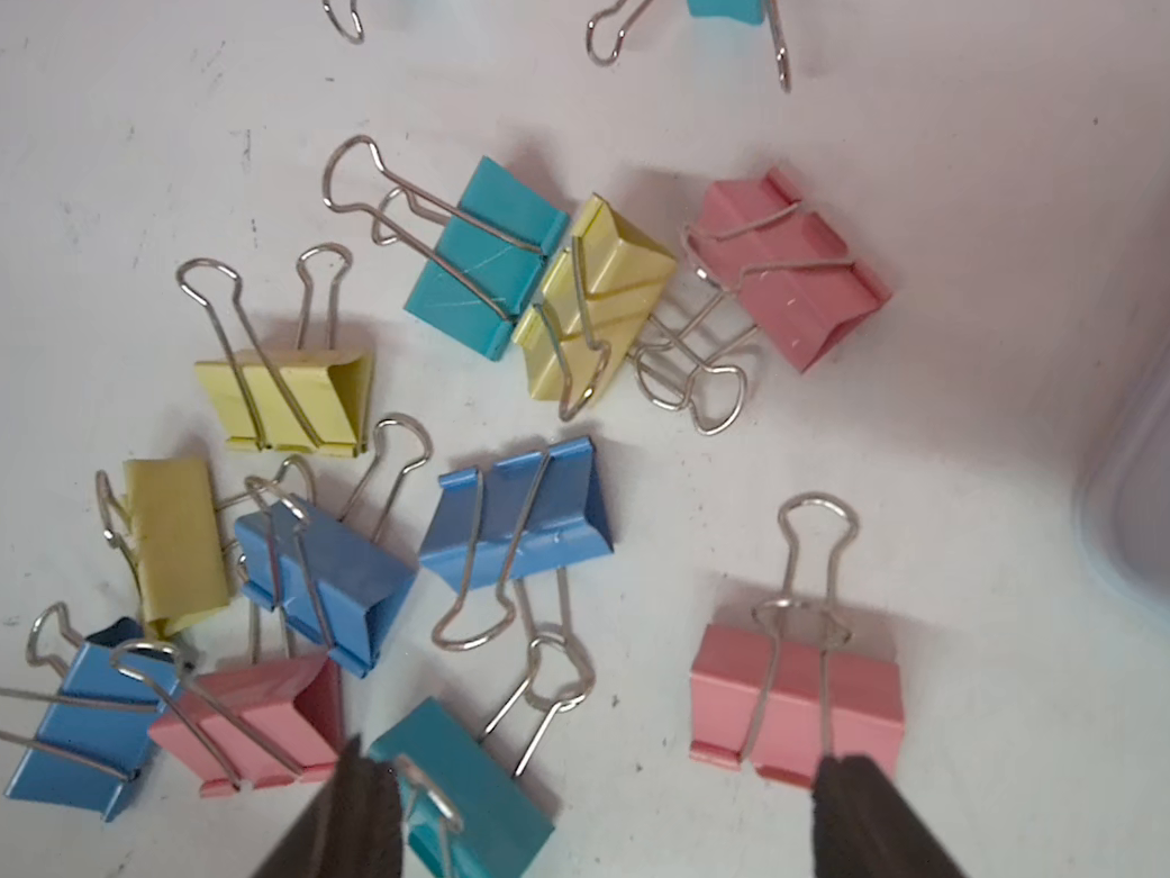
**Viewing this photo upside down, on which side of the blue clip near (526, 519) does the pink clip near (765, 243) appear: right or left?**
Left.

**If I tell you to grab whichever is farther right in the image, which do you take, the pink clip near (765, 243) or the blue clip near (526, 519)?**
The pink clip.

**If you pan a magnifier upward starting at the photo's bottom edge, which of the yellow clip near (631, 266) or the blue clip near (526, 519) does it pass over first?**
The blue clip.

